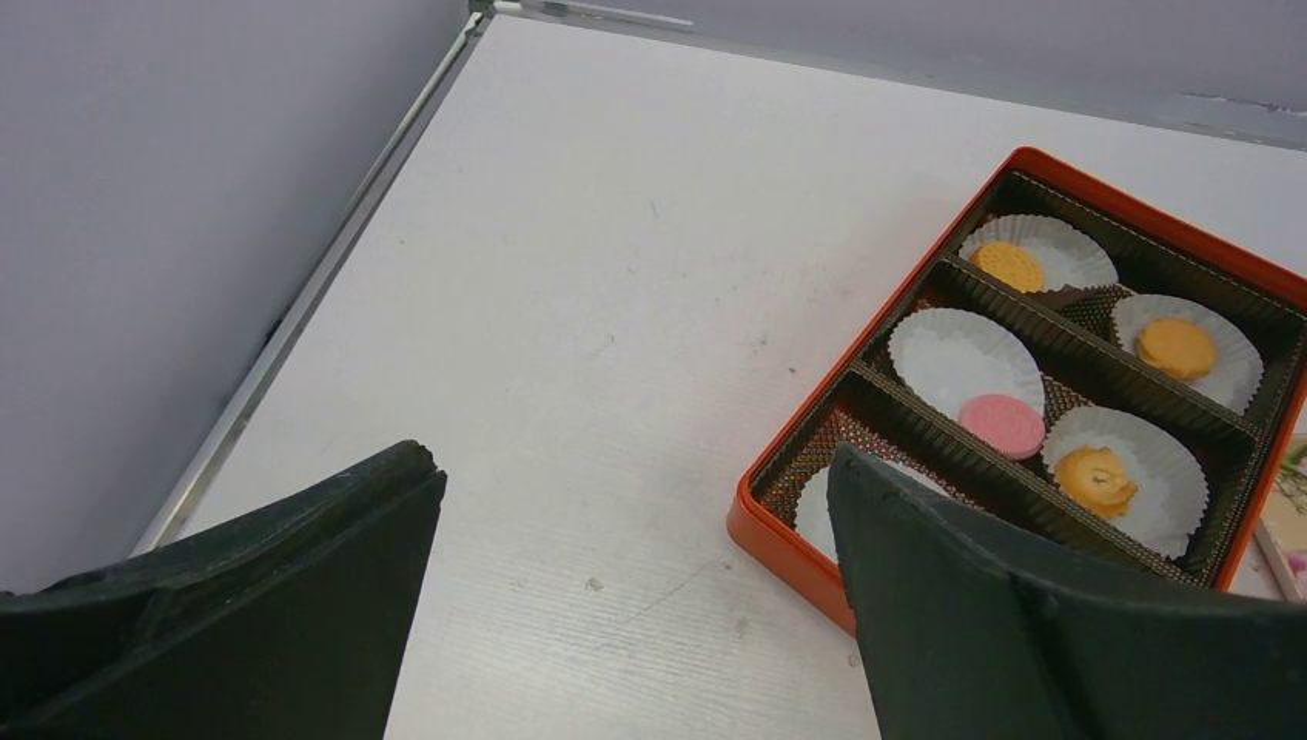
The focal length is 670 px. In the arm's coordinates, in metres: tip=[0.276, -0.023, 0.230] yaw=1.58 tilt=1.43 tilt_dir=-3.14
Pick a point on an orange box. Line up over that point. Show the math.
Orange box: pixel (1173, 261)
Spot straight below the gripper: (628, 638)
Error right in the image ≈ 0.338 m
Error up in the image ≈ 0.218 m
Image right, in the arm's axes = (cos(yaw), sin(yaw)) = (cos(1.58), sin(1.58)) = (-0.009, 1.000)
Image up, in the arm's axes = (-sin(yaw), cos(yaw)) = (-1.000, -0.009)
Move = error right × image right + error up × image up = 0.338 × (-0.009, 1.000) + 0.218 × (-1.000, -0.009) = (-0.221, 0.336) m
Goal = tip + move = (0.276, -0.023) + (-0.221, 0.336) = (0.055, 0.313) m
Length of the move = √((-0.221)² + 0.336²) = 0.402 m
Lined up already (within 0.02 m)? 0.402 ≥ 0.02, so no
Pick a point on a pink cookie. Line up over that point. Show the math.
Pink cookie: pixel (1001, 417)
Spot straight below the gripper: (628, 638)
Error right in the image ≈ 0.213 m
Error up in the image ≈ 0.119 m
Image right, in the arm's axes = (cos(yaw), sin(yaw)) = (cos(1.58), sin(1.58)) = (-0.009, 1.000)
Image up, in the arm's axes = (-sin(yaw), cos(yaw)) = (-1.000, -0.009)
Move = error right × image right + error up × image up = 0.213 × (-0.009, 1.000) + 0.119 × (-1.000, -0.009) = (-0.121, 0.212) m
Goal = tip + move = (0.276, -0.023) + (-0.121, 0.212) = (0.155, 0.189) m
Length of the move = √((-0.121)² + 0.212²) = 0.244 m
Lined up already (within 0.02 m)? 0.244 ≥ 0.02, so no
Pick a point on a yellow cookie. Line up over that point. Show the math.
Yellow cookie: pixel (1001, 258)
Spot straight below the gripper: (628, 638)
Error right in the image ≈ 0.241 m
Error up in the image ≈ 0.235 m
Image right, in the arm's axes = (cos(yaw), sin(yaw)) = (cos(1.58), sin(1.58)) = (-0.009, 1.000)
Image up, in the arm's axes = (-sin(yaw), cos(yaw)) = (-1.000, -0.009)
Move = error right × image right + error up × image up = 0.241 × (-0.009, 1.000) + 0.235 × (-1.000, -0.009) = (-0.237, 0.239) m
Goal = tip + move = (0.276, -0.023) + (-0.237, 0.239) = (0.039, 0.216) m
Length of the move = √((-0.237)² + 0.239²) = 0.337 m
Lined up already (within 0.02 m)? 0.337 ≥ 0.02, so no
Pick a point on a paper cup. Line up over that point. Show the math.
Paper cup: pixel (1159, 520)
Spot straight below the gripper: (628, 638)
Error right in the image ≈ 0.287 m
Error up in the image ≈ 0.059 m
Image right, in the arm's axes = (cos(yaw), sin(yaw)) = (cos(1.58), sin(1.58)) = (-0.009, 1.000)
Image up, in the arm's axes = (-sin(yaw), cos(yaw)) = (-1.000, -0.009)
Move = error right × image right + error up × image up = 0.287 × (-0.009, 1.000) + 0.059 × (-1.000, -0.009) = (-0.062, 0.286) m
Goal = tip + move = (0.276, -0.023) + (-0.062, 0.286) = (0.214, 0.263) m
Length of the move = √((-0.062)² + 0.286²) = 0.293 m
Lined up already (within 0.02 m)? 0.293 ≥ 0.02, so no
